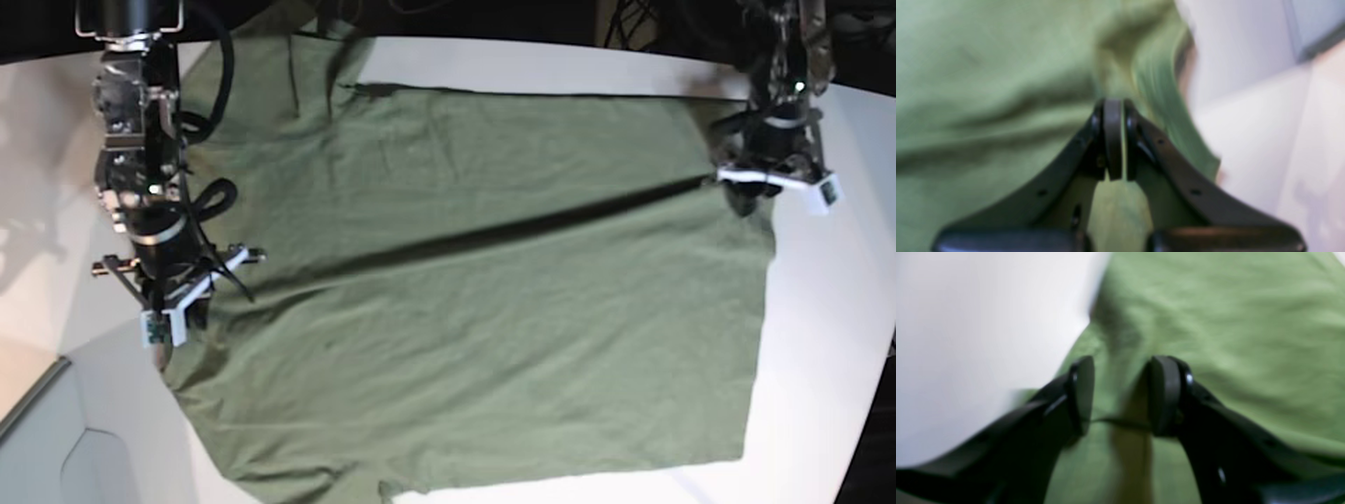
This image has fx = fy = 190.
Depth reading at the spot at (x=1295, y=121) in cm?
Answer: 20.5
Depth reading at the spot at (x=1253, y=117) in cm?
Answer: 19.7
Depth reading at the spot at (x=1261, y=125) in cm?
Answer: 19.6
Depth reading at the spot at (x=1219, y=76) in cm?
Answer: 20.3
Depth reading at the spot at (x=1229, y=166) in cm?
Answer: 17.9
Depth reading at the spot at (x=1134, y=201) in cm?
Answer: 15.9
